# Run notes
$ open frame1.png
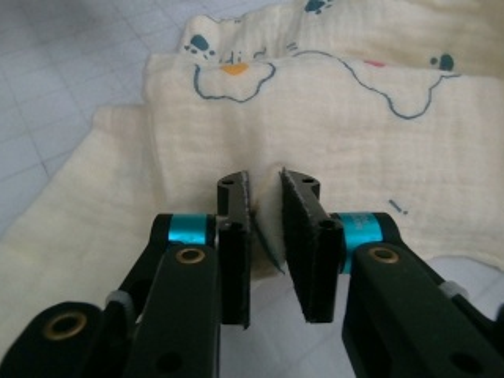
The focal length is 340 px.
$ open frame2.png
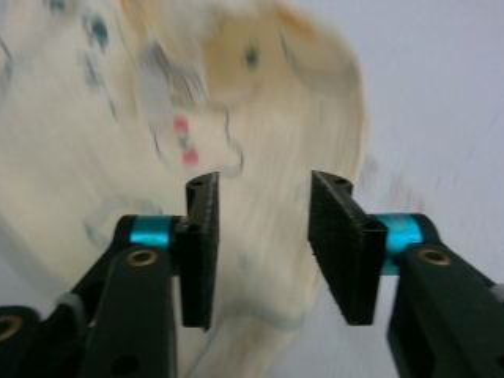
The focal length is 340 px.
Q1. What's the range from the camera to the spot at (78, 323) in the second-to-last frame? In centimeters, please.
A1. 5.3 cm

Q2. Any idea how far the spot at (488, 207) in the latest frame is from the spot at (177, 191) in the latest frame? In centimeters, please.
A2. 16.2 cm

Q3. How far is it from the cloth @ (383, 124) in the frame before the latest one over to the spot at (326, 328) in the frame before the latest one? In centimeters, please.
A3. 7.4 cm

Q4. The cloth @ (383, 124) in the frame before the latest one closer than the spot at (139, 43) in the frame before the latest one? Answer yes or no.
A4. Yes

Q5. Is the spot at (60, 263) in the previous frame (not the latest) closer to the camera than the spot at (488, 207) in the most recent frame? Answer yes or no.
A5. Yes

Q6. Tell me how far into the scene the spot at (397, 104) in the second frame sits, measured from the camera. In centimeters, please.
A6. 22.1 cm

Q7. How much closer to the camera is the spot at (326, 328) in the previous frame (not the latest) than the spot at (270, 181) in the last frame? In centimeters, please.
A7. 2.9 cm

